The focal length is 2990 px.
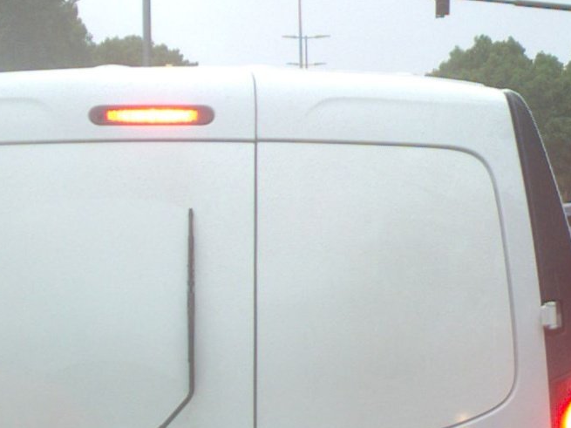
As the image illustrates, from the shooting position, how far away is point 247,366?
550cm

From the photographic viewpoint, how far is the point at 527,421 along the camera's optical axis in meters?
5.51

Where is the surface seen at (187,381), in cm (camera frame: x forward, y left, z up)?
(547, 18, -30)

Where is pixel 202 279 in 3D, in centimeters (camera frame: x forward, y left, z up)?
(548, 15, -12)

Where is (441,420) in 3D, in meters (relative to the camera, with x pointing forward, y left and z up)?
(5.50, -0.29, -0.38)

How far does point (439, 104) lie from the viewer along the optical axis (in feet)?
18.8

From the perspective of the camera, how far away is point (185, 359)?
5481 millimetres

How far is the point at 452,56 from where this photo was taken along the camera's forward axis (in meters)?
5.50

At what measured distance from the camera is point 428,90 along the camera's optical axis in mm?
5511

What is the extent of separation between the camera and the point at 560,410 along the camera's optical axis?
5.49 m

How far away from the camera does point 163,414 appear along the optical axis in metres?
5.48

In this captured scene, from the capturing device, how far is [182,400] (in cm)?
548

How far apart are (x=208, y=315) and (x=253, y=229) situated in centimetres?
18
